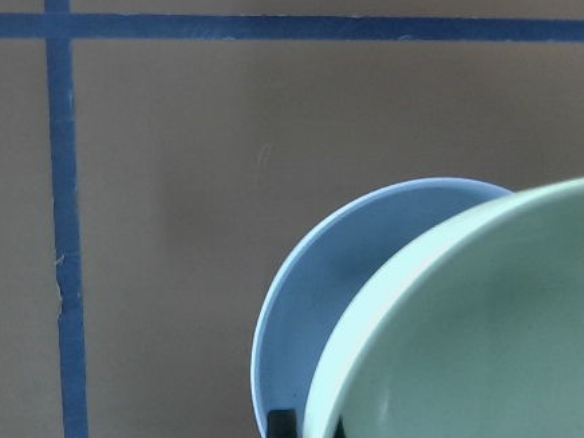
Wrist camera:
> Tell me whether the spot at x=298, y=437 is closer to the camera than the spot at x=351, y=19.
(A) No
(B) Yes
B
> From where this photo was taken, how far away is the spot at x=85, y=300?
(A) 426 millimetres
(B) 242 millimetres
B
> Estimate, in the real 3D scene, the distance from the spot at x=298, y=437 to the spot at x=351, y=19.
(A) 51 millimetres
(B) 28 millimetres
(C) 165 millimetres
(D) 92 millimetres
C
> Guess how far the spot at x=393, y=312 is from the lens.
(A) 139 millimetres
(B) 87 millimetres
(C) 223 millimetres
A
